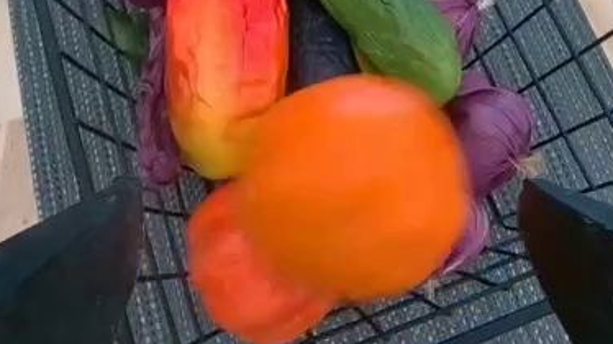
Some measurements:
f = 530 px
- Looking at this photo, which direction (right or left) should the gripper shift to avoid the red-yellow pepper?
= right
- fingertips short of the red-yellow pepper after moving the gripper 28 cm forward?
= nope
